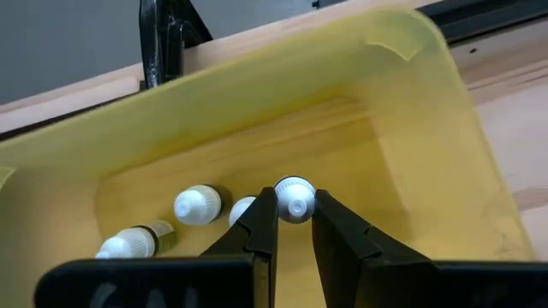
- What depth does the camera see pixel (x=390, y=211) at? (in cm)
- 14.9 centimeters from the camera.
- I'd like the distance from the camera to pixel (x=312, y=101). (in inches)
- Approximately 6.1 inches.
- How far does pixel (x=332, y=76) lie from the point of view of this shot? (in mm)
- The depth is 133 millimeters.
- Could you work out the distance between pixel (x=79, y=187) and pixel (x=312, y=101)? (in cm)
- I get 14.5 centimeters.
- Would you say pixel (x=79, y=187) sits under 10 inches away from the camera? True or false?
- true
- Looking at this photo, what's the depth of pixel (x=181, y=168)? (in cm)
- 16.0 centimeters from the camera.
